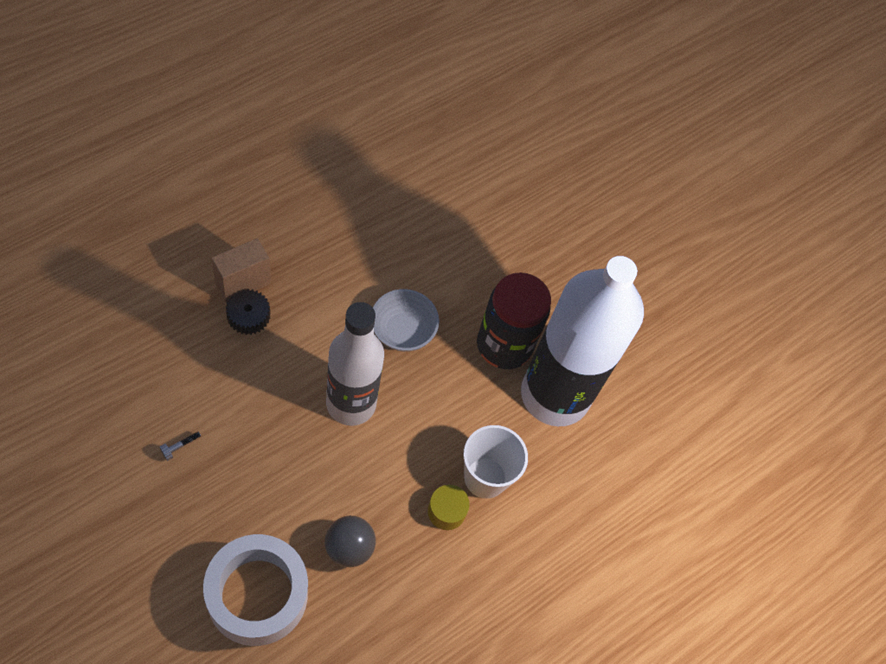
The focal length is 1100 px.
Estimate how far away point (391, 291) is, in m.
1.356
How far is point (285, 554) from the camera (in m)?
1.181
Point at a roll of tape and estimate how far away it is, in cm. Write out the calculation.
Location: (244, 555)
Opposite edges: (255, 534), (255, 645)
Span in the image = 645 − 534 = 111 px
Actual span ≈ 11.4 cm
Depth = focal length × actual span ÷ span in the image = 1100 × 11.4 ÷ 111 = 113.0 cm
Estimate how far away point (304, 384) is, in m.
1.322
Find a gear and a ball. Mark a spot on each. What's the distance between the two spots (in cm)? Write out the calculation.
Gear: pixel (247, 311), depth ≈ 135.3 cm
Ball: pixel (349, 541), depth ≈ 118.8 cm
Difference in the image plane ≈ 28.7 cm
Depth difference = 135.3 − 118.8 = 16.5 cm
Straight-line distance = √(difference in the image plane² + depth difference²) = √(28.7² + 16.5²) = 33.1 cm
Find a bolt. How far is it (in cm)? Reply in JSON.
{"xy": [177, 445], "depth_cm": 125.7}
